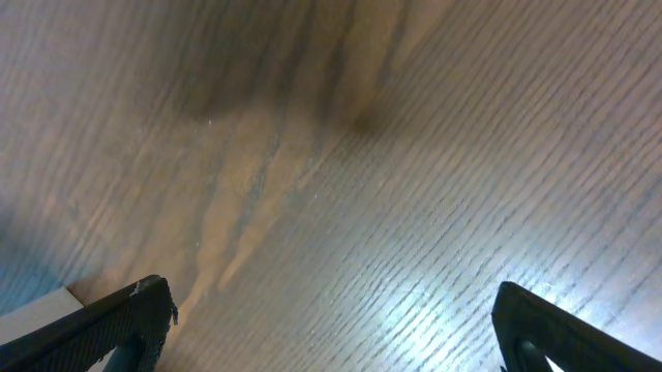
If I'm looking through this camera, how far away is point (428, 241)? roughly 17.0 cm
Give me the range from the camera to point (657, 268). roughly 15.4 cm
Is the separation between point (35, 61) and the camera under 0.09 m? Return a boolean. false
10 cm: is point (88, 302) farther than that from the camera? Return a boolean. true
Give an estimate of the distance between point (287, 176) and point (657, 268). roughly 18.0 cm
